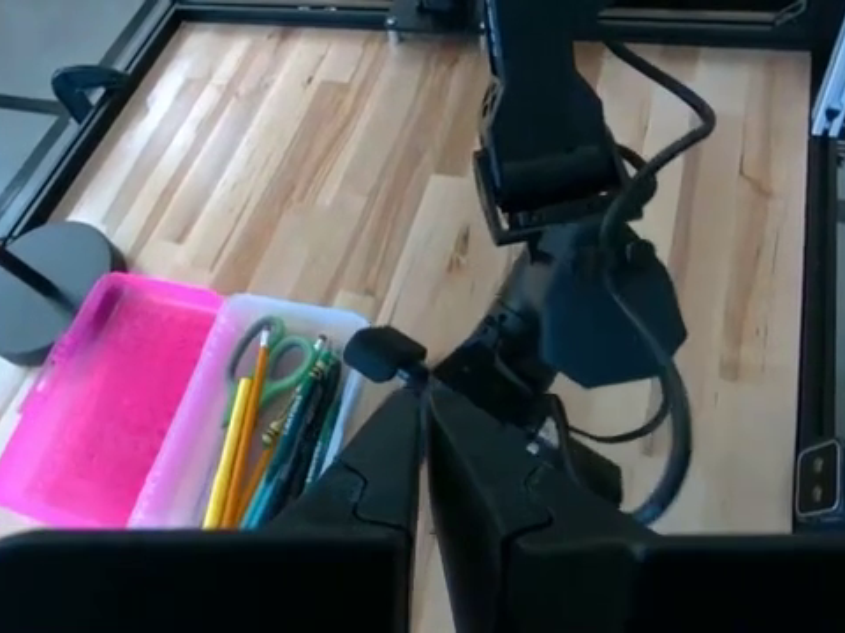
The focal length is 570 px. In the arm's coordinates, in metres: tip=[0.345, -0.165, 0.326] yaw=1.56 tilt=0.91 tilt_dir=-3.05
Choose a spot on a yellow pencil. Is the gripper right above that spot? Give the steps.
Yellow pencil: at (240, 394)
Going straight down, the gripper lands at: (459, 597)
Offset right in the image ≈ -0.170 m
Offset up in the image ≈ 0.156 m
Image right, in the arm's axes = (cos(yaw), sin(yaw)) = (cos(1.56), sin(1.56)) = (0.011, 1.000)
Image up, in the arm's axes = (-sin(yaw), cos(yaw)) = (-1.000, 0.011)
Move = offset right × image right + offset up × image up = -0.170 × (0.011, 1.000) + 0.156 × (-1.000, 0.011) = (-0.158, -0.168) m
Target = tip + move = (0.345, -0.165) + (-0.158, -0.168) = (0.187, -0.333) m
Length of the move = √((-0.158)² + (-0.168)²) = 0.231 m
Lined up (within 0.02 m)? 0.231 ≥ 0.02, so no
